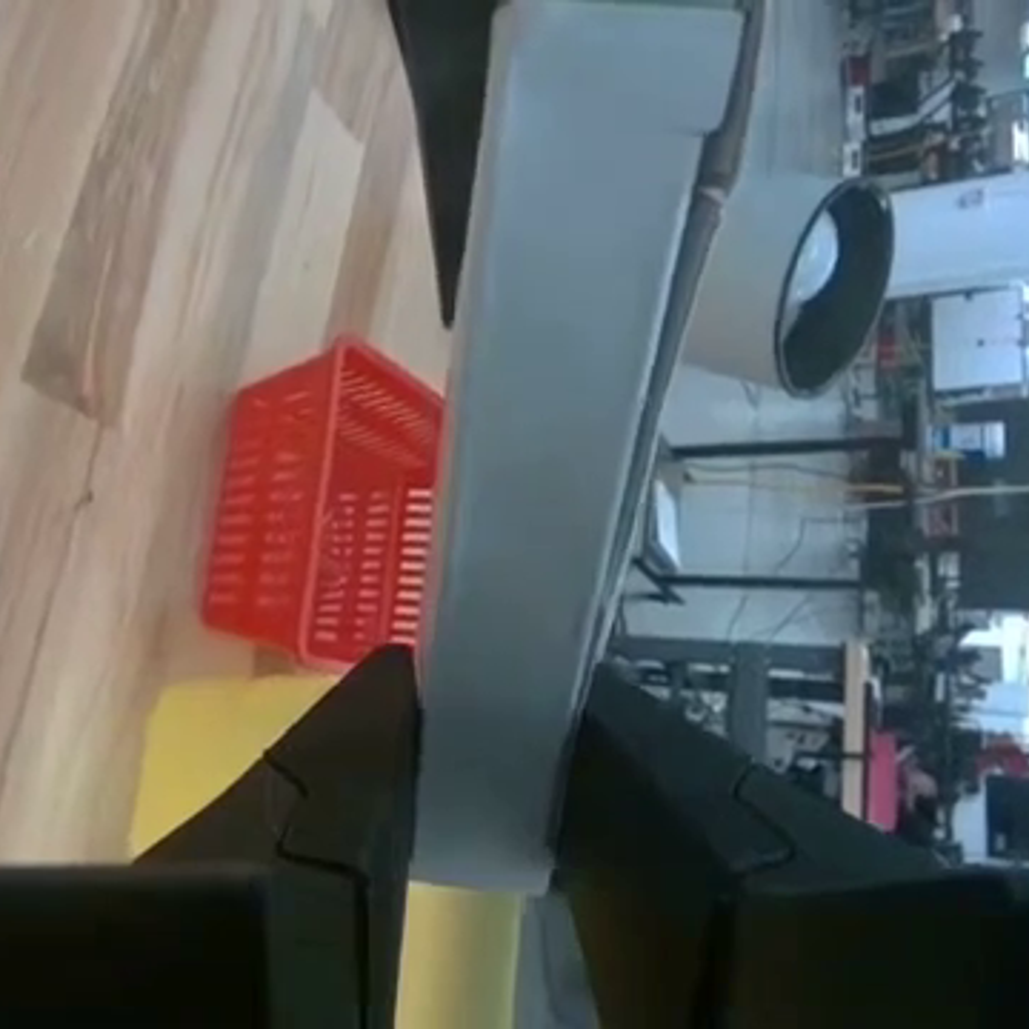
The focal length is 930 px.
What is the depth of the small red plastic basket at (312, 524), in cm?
31.7
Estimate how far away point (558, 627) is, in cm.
8.4
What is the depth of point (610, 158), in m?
0.07
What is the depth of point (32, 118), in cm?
27.4
